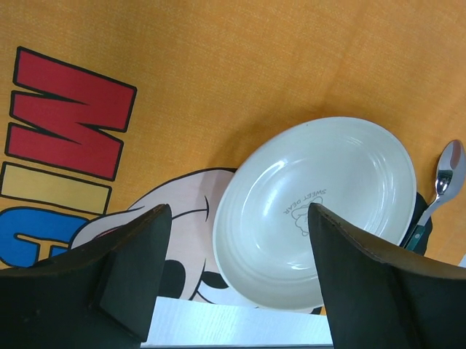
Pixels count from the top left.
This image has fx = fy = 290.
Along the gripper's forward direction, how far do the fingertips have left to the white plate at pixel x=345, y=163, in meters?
about 0.095 meters
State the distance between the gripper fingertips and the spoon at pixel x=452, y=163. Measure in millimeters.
about 271 millimeters
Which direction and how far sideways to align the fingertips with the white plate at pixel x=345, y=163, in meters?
0.098 meters to the right
